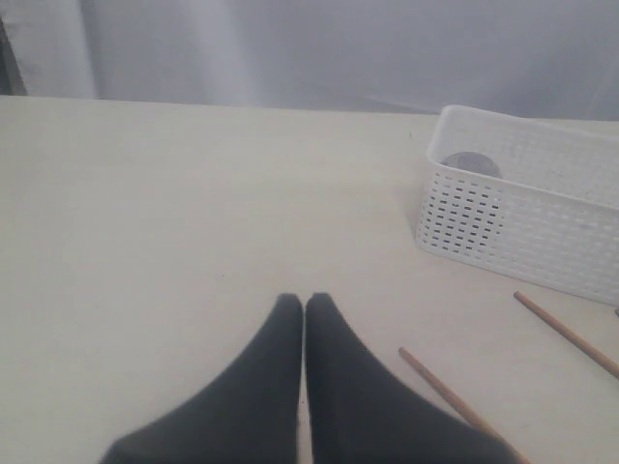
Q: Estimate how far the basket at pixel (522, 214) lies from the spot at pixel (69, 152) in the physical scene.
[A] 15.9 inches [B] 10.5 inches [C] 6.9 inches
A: A
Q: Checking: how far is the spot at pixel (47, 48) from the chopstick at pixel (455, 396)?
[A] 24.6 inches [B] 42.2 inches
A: A
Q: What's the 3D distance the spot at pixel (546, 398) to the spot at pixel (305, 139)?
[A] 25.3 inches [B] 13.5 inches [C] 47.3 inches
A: B
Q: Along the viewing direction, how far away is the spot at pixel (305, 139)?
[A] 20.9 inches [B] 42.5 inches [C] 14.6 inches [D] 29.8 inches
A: A
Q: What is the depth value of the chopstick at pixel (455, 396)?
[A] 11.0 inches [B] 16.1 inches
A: A
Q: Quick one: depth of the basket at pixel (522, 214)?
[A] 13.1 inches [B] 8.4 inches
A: A
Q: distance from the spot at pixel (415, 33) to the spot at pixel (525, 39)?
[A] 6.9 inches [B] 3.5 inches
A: A
